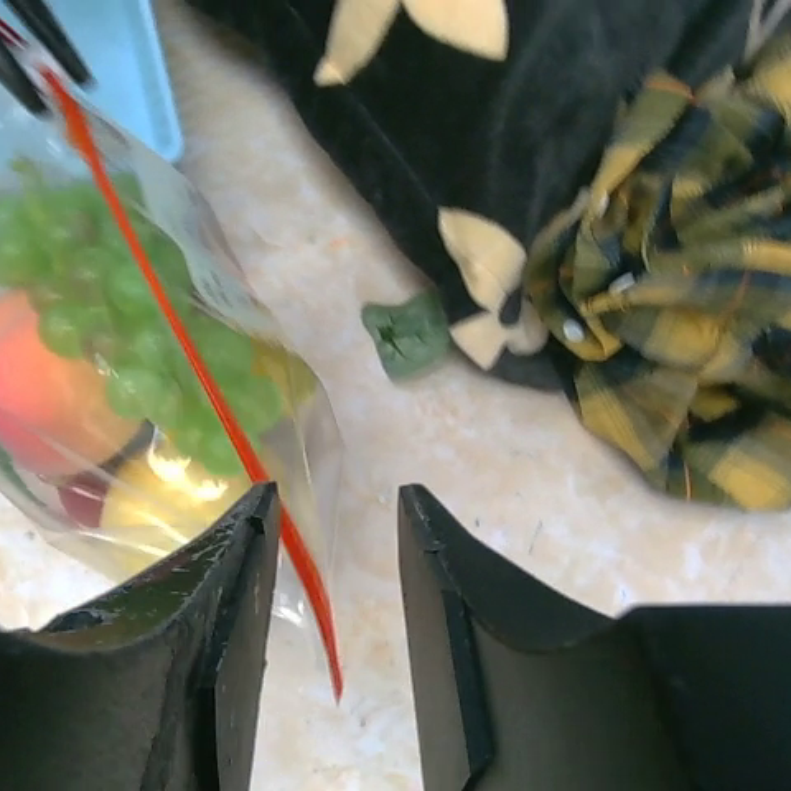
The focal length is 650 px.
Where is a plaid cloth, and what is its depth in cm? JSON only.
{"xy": [709, 289], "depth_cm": 31.1}
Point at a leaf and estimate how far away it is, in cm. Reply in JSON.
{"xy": [412, 338], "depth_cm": 44.0}
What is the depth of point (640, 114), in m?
0.324
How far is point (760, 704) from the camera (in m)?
0.031
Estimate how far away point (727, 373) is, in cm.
35.8
